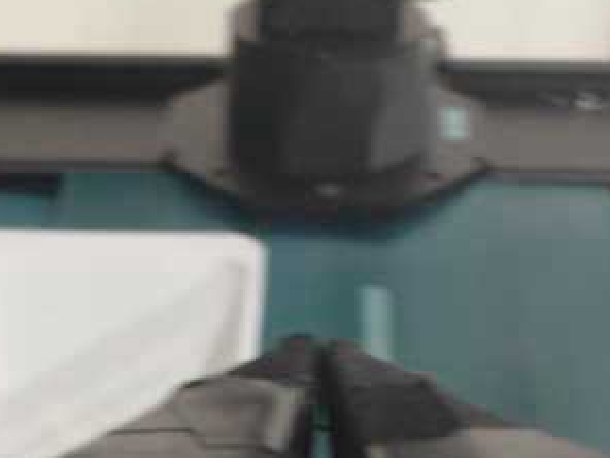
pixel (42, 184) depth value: 834 mm
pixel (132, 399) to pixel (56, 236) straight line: 80 mm
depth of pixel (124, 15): 1534 mm
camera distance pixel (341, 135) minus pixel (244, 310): 301 mm
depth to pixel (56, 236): 517 mm
